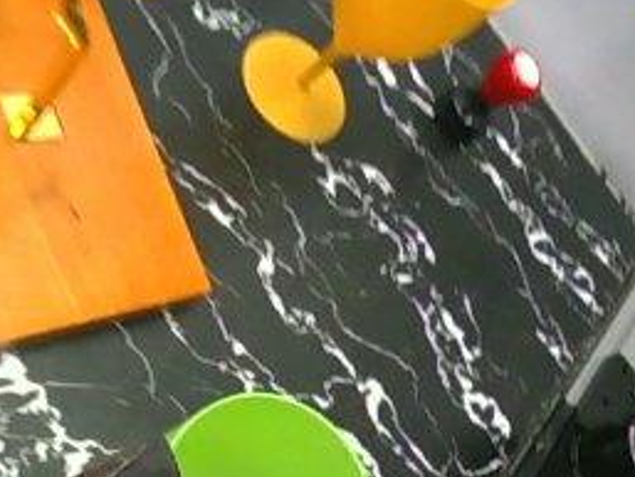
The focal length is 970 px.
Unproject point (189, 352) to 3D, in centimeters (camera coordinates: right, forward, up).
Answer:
(-6.6, 51.5, -6.0)

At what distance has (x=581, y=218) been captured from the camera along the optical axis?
757mm

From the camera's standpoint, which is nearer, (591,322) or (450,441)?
(450,441)

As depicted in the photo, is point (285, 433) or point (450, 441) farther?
point (450, 441)

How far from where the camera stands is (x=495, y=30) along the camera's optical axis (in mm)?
787

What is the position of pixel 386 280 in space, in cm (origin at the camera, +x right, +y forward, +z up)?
(4.4, 61.4, -2.7)

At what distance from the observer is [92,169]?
0.50m

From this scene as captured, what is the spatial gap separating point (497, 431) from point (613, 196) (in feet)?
0.89

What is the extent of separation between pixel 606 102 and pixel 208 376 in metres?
0.47

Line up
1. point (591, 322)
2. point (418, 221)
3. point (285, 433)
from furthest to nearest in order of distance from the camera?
point (591, 322)
point (418, 221)
point (285, 433)

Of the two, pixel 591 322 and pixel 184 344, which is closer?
pixel 184 344

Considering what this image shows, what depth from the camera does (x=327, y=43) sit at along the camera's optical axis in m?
0.66

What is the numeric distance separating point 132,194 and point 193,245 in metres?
0.04

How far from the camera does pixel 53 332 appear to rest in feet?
1.52

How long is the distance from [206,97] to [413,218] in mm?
157

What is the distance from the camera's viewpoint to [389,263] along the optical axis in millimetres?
621

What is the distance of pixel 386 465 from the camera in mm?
557

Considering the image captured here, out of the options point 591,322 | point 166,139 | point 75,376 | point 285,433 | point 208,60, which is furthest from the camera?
point 591,322

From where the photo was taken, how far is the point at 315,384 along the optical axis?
0.55 meters

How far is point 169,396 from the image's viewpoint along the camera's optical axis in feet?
1.64

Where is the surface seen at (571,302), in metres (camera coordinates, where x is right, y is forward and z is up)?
(0.191, 0.711, -0.048)

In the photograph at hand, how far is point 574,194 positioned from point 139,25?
0.36 m

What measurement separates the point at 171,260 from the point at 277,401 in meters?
0.18
